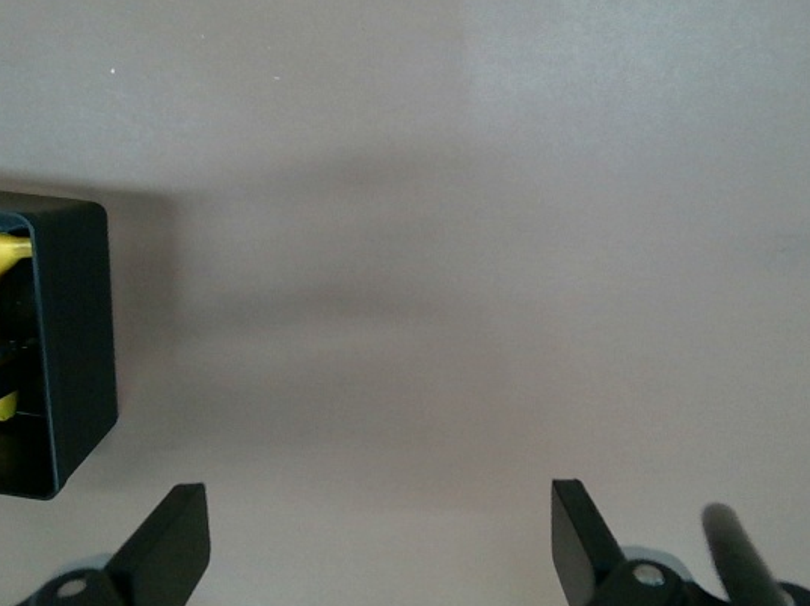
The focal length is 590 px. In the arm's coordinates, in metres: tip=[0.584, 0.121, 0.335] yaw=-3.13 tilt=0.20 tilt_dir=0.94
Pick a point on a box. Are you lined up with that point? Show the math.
Box: at (76, 336)
Going straight down, the gripper lands at: (449, 240)
Gap right in the picture ≈ -0.306 m
Gap up in the picture ≈ -0.072 m
Picture right, in the arm's axes = (cos(yaw), sin(yaw)) = (cos(-3.13), sin(-3.13)) = (-1.000, -0.012)
Picture up, in the arm's axes = (-sin(yaw), cos(yaw)) = (0.012, -1.000)
Move = gap right × picture right + gap up × picture up = -0.306 × (-1.000, -0.012) + (-0.072) × (0.012, -1.000) = (0.305, 0.076) m
New position = tip + move = (0.584, 0.121) + (0.305, 0.076) = (0.889, 0.197) m
Distance to move = √(0.305² + 0.076²) = 0.314 m
Lined up (within 0.02 m)? 0.314 ≥ 0.02, so no
